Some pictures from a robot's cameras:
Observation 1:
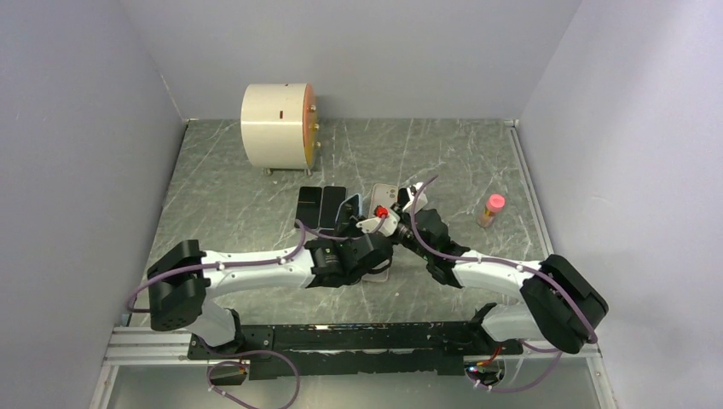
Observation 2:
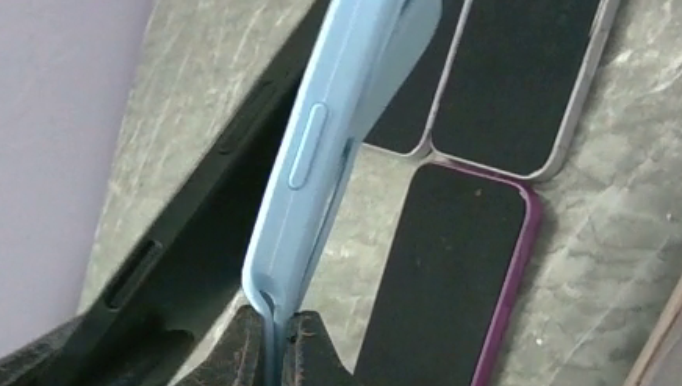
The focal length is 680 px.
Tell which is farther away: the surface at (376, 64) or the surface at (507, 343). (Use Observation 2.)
surface at (507, 343)
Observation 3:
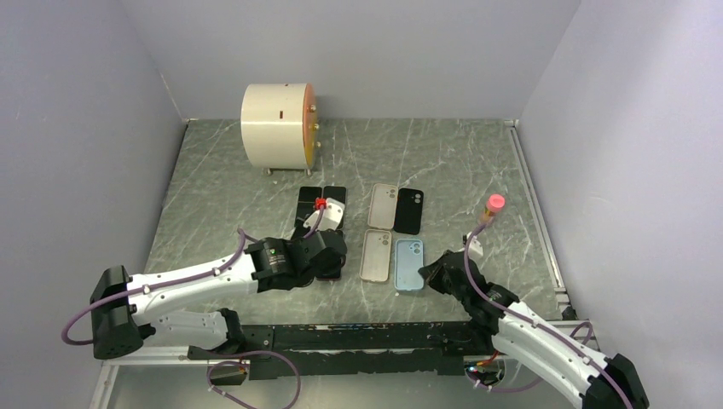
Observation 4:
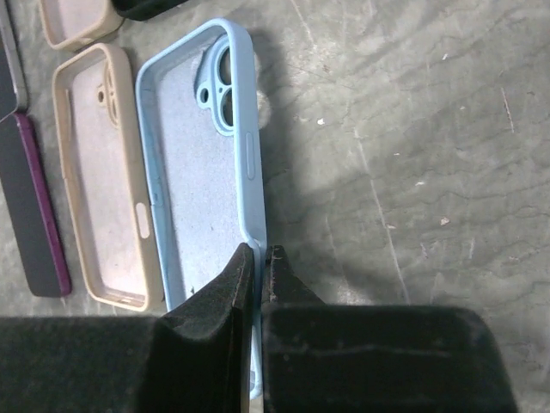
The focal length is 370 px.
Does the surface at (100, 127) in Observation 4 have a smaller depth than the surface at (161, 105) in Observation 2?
Yes.
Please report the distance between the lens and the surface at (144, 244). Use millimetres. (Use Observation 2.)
141
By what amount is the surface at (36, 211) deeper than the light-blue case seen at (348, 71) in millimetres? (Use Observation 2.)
543
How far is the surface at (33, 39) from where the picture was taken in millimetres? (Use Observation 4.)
268
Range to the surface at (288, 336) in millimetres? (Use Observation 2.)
122
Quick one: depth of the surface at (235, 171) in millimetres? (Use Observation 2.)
141
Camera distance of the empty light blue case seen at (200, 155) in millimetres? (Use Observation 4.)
173
